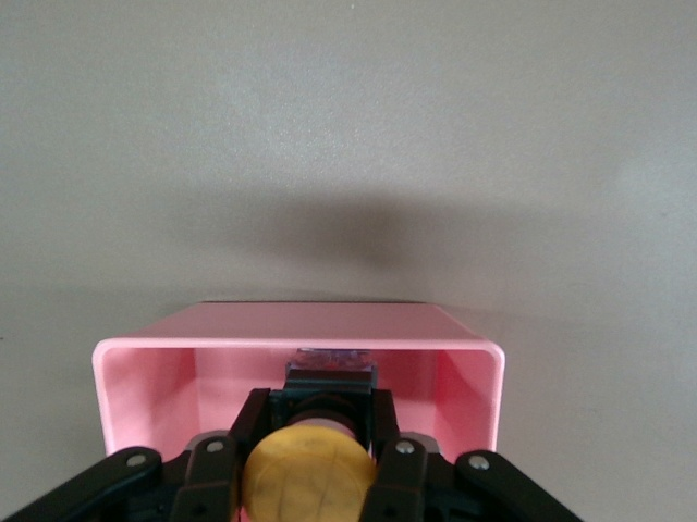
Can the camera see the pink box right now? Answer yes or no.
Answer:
Yes.
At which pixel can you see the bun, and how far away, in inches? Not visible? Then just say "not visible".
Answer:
not visible
